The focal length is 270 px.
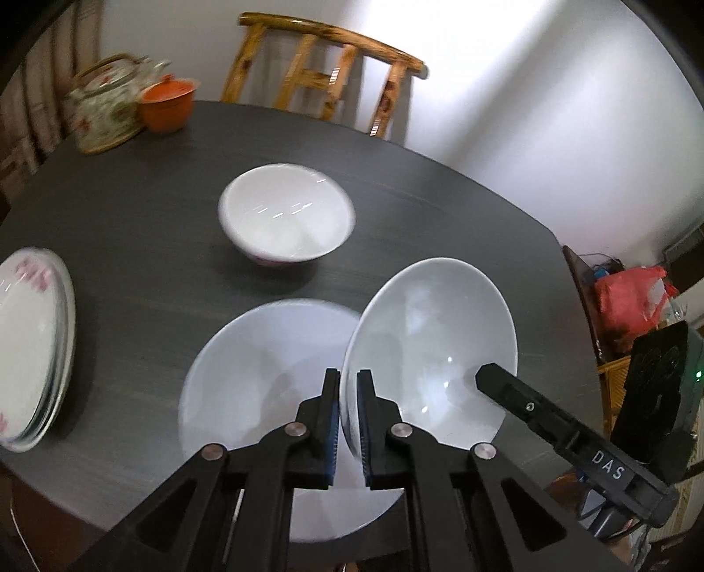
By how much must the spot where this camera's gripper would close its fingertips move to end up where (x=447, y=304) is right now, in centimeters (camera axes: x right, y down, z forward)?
(6.1, -3.5, 2.6)

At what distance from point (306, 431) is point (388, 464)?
0.027 metres

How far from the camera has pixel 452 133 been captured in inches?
21.83

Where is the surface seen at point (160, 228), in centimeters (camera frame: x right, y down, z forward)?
(-19.0, -7.7, 22.0)

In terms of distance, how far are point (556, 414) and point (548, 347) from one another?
0.370 m

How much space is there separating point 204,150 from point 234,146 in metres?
0.042

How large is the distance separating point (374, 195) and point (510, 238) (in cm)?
31.3

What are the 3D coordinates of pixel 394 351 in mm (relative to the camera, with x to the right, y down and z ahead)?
(26, 26, 147)

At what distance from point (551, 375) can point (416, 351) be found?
1.246ft

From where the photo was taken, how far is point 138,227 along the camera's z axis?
0.210 meters

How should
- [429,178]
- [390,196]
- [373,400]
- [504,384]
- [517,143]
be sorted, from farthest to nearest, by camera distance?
[517,143]
[429,178]
[390,196]
[504,384]
[373,400]

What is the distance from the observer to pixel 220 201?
258mm

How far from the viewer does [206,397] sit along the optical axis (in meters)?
0.140

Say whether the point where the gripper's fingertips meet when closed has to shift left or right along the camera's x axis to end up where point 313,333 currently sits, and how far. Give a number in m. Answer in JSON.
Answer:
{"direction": "left", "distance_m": 0.022}

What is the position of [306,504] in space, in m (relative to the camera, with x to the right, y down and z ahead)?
(-0.026, 0.126, 0.135)

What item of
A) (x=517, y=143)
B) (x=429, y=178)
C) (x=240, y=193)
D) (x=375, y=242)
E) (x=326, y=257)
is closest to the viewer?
(x=240, y=193)

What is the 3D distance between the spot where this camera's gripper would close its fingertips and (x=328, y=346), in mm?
55

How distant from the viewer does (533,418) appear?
4.83 inches

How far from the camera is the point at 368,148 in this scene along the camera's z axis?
0.399 m

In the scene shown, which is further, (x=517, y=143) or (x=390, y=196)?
(x=517, y=143)

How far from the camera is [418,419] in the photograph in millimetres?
155

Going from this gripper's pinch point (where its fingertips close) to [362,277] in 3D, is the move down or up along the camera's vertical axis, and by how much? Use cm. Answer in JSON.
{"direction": "up", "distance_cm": 6.3}

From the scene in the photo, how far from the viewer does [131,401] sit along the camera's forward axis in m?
0.155

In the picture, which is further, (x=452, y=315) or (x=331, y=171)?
(x=331, y=171)

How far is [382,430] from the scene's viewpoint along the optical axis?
80mm

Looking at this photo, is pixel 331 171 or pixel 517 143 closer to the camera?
pixel 331 171

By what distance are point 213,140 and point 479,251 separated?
43.5cm
